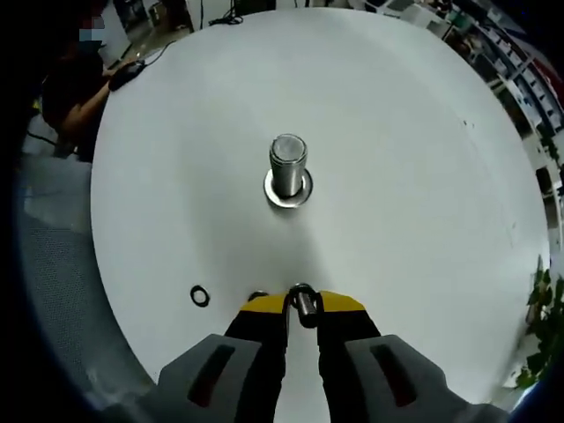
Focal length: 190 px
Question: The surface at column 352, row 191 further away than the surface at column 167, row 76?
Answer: nope

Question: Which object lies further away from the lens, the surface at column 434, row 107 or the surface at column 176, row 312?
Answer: the surface at column 434, row 107

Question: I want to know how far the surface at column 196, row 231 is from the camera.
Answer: ~13.9 cm

